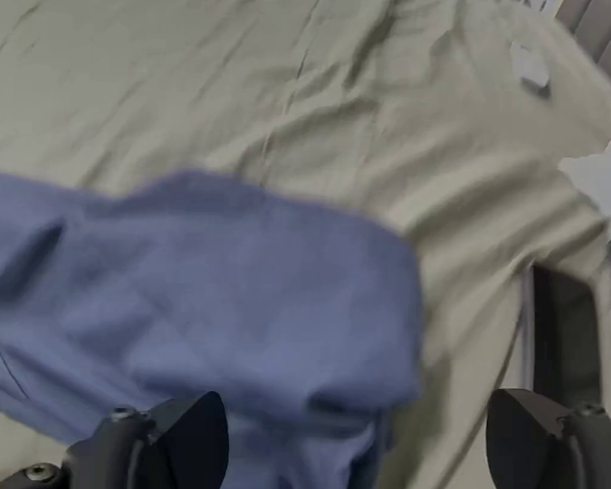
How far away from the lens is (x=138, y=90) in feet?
0.897

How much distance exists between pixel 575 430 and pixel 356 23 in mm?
466

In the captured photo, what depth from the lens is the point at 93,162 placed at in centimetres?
22.9

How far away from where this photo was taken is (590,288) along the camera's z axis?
0.684ft

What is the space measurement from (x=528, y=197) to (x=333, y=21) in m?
0.318

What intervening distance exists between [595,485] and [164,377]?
18.0 centimetres

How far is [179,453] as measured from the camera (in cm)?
7.3

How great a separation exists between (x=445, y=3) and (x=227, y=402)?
68.7 cm

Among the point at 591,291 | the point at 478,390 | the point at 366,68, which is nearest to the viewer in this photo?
the point at 478,390

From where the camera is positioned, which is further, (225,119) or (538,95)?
(538,95)

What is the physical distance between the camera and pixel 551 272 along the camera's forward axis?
21.1 cm

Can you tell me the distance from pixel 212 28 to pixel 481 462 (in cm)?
47.2

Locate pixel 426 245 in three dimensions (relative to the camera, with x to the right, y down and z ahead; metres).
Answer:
(0.081, 0.000, 0.220)

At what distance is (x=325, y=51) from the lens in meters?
0.330

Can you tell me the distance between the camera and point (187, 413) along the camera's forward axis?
85mm

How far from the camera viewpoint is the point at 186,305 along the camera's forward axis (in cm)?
17.8

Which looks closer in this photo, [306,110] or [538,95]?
[306,110]

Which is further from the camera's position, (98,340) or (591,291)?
(591,291)

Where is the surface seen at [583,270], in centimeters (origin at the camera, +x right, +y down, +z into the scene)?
(23.6, 2.3, 22.5)

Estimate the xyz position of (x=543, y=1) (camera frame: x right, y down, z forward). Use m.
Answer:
(2.100, -2.308, 2.082)

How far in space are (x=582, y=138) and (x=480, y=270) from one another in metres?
0.308

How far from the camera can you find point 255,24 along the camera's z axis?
0.352 meters

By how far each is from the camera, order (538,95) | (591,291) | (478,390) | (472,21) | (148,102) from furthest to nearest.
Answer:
(472,21)
(538,95)
(148,102)
(591,291)
(478,390)
